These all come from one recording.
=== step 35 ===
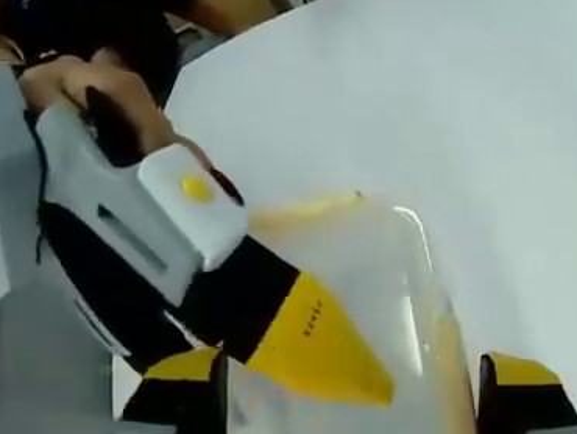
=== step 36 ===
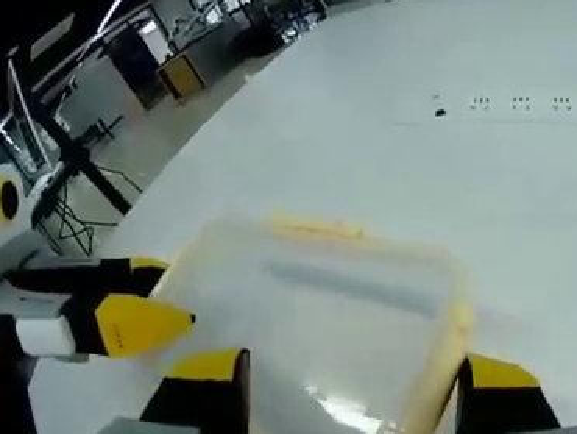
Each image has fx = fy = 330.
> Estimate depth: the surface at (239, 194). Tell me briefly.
386 mm from the camera.
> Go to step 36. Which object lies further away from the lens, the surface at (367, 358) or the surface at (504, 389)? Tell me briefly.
The surface at (367, 358) is more distant.
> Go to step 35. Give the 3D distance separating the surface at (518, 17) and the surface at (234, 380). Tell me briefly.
441 mm
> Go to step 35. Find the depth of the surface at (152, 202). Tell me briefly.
Roughly 73 mm from the viewpoint.
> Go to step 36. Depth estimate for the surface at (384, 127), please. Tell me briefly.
It's roughly 328 mm from the lens.
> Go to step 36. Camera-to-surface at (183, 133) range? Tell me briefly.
Maybe 3423 mm.
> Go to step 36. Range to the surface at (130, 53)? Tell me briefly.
Around 5194 mm.
